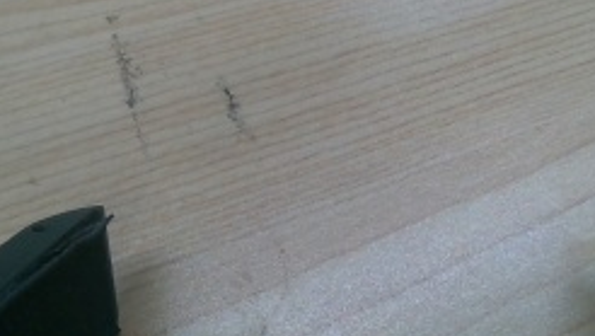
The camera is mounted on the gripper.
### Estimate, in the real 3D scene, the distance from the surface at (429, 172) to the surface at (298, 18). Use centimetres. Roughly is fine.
I get 5 centimetres.

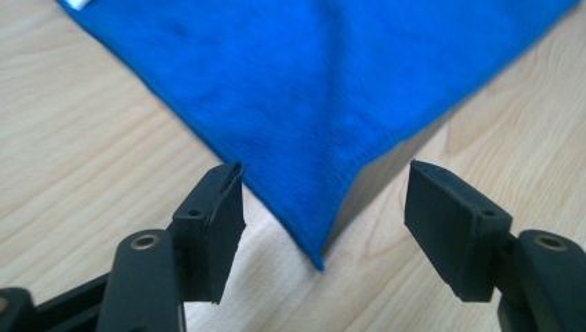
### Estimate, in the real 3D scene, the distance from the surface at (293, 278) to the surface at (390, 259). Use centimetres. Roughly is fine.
I get 4 centimetres.

